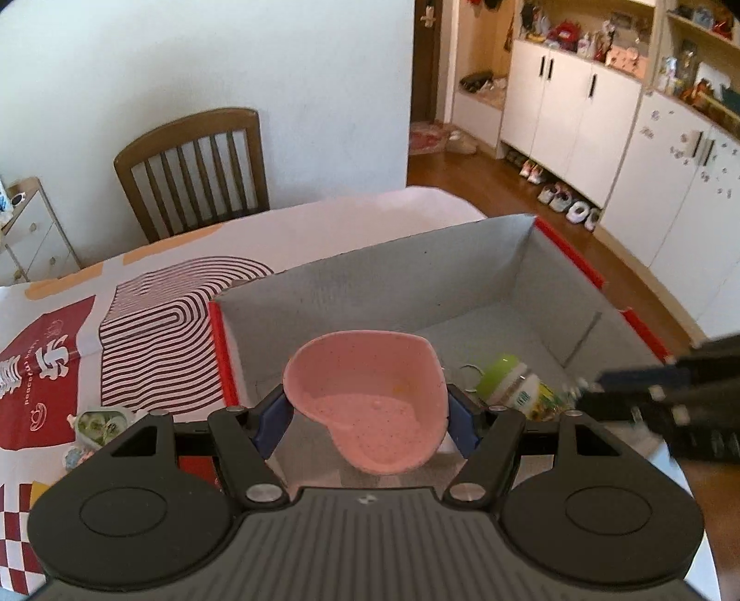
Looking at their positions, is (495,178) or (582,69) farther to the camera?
(495,178)

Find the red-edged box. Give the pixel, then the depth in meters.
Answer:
(463, 278), 0.299 meters

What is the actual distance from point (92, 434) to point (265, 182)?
0.947 metres

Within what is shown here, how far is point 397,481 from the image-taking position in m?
0.229

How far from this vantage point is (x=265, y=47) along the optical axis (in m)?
0.746

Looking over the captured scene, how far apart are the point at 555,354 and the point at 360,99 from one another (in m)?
1.008

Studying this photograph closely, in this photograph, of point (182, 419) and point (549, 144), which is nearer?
point (182, 419)

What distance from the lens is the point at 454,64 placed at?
7.292 feet

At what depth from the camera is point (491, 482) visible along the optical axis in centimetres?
6.2

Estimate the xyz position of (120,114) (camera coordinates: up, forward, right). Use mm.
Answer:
(555, 691, -705)

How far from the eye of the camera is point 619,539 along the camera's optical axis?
37 mm

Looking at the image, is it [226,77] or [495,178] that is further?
[495,178]

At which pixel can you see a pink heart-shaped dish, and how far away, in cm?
(370, 398), 14.2 cm

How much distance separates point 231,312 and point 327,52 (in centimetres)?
96.9

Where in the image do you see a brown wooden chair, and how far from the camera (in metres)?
[194, 171], 0.923 metres

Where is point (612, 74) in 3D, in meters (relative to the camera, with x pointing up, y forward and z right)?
(1.203, 1.123, 1.268)

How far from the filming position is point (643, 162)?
1.191 metres

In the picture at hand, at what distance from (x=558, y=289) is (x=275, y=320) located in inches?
9.35

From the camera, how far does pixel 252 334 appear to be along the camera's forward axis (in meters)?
0.243

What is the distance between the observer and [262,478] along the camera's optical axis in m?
0.064

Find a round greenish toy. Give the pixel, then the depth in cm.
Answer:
[100,423], 23.5 cm
